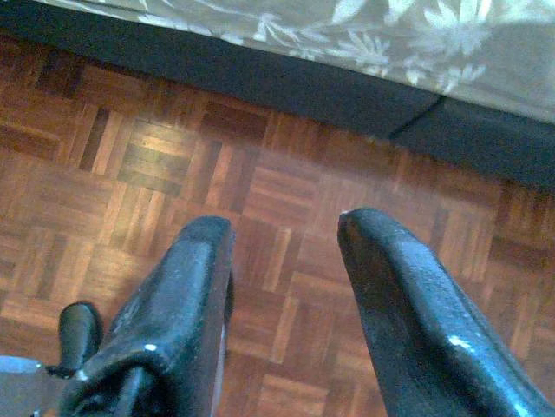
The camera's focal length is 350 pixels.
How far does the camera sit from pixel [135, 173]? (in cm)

About 69.5cm.

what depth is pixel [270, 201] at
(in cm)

About 70.9cm.

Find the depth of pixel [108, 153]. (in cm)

About 69.4cm.

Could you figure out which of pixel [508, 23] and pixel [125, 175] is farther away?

Pixel [125, 175].

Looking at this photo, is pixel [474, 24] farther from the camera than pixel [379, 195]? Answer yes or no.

No.

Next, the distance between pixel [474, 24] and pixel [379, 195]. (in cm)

About 40.3cm.

